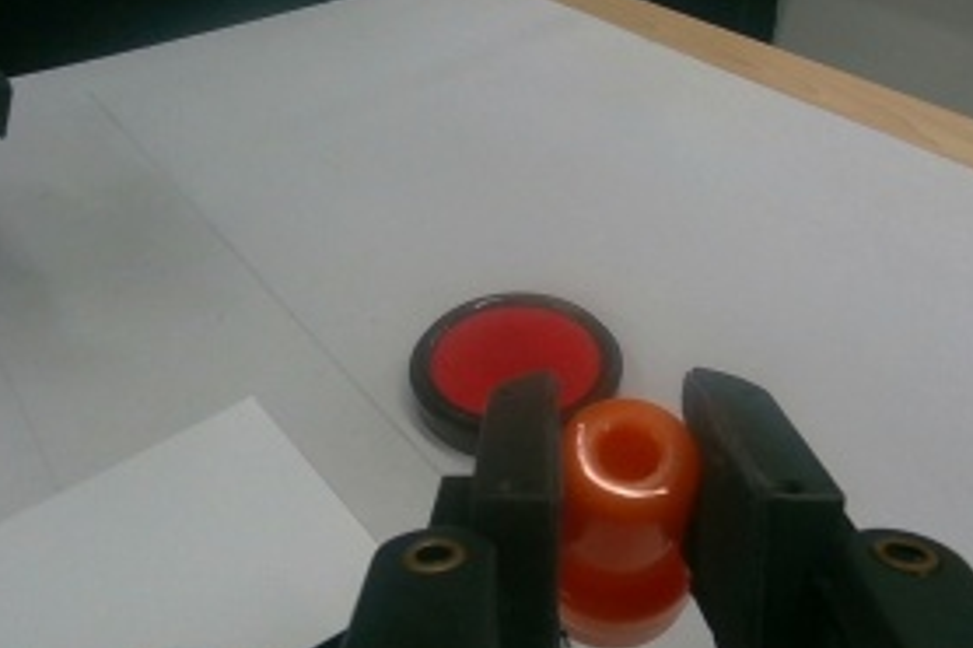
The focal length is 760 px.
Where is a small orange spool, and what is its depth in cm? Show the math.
Pixel: (631, 460)
Edge pixels: (626, 646), (633, 401)
Apparent size = sqrt((633 - 626)^2 + (646 - 401)^2) = 245 px
Real size: about 3.1 cm
Depth = focal length * real size / apparent size = 760 * 3.1 / 245 = 9.6 cm
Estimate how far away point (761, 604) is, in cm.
7.6
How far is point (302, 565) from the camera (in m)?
0.209
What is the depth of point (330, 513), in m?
0.221
